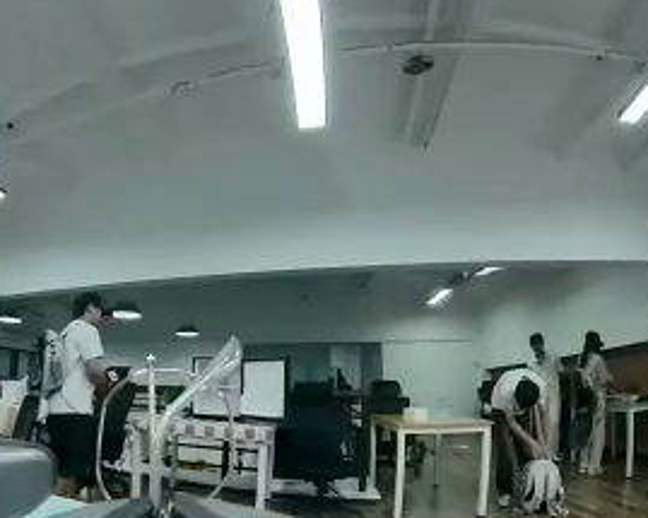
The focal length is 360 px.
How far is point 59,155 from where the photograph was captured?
135.10 inches

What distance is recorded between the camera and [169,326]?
4650 millimetres

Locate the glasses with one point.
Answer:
(162, 439)

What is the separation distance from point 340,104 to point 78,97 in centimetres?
248.9

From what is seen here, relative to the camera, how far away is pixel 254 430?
2.129m

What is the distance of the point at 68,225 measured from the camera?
3687mm

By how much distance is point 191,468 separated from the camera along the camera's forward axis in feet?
10.178

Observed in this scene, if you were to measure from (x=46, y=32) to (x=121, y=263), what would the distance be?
2.409m

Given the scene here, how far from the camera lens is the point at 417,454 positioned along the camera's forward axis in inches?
182.80

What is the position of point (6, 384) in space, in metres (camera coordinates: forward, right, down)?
(2.305, -2.816, 1.110)

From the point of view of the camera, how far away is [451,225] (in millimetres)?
3786

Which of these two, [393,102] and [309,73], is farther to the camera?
[393,102]

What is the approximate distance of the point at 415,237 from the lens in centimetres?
373.8

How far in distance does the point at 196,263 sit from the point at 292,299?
183.8 centimetres

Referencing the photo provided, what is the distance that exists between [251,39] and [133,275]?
2547 mm

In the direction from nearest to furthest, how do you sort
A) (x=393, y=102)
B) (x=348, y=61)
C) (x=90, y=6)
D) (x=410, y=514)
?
(x=90, y=6) → (x=410, y=514) → (x=348, y=61) → (x=393, y=102)

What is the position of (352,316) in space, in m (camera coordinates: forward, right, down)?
(5.284, 0.417, 0.788)

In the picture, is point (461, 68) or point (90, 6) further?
point (461, 68)
